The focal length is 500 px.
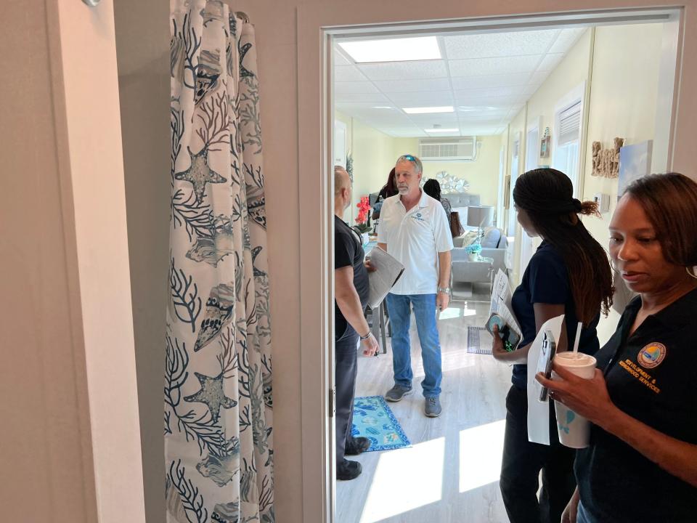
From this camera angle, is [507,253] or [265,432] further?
[507,253]

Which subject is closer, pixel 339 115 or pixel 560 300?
pixel 560 300

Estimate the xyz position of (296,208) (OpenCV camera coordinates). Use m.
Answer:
(-0.14, -0.14, 1.34)

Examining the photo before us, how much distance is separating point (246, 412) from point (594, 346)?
108cm

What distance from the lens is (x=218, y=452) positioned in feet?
3.65

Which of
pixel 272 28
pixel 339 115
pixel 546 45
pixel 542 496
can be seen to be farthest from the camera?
pixel 339 115

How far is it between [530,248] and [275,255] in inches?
165

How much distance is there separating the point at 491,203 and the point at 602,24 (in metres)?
11.8

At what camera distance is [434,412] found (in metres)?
3.29

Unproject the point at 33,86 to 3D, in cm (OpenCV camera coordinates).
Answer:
(-30, -17, 48)

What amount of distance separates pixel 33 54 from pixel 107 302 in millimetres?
249

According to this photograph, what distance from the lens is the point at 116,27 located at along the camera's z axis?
129cm

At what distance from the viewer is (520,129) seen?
714 centimetres

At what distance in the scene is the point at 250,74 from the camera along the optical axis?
1.25 metres

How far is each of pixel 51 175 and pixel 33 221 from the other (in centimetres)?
5

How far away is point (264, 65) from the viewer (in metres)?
1.30

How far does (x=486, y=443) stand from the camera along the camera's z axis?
9.71 ft

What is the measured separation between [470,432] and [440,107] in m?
4.91

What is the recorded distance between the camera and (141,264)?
1353 millimetres

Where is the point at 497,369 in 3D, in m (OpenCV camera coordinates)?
(1.21, 0.88, 4.08)

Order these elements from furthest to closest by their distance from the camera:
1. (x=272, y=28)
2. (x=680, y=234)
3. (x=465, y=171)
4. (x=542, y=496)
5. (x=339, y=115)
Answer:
(x=465, y=171), (x=339, y=115), (x=542, y=496), (x=272, y=28), (x=680, y=234)

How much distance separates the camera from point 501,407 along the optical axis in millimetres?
3396

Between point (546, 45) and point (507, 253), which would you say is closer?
point (546, 45)
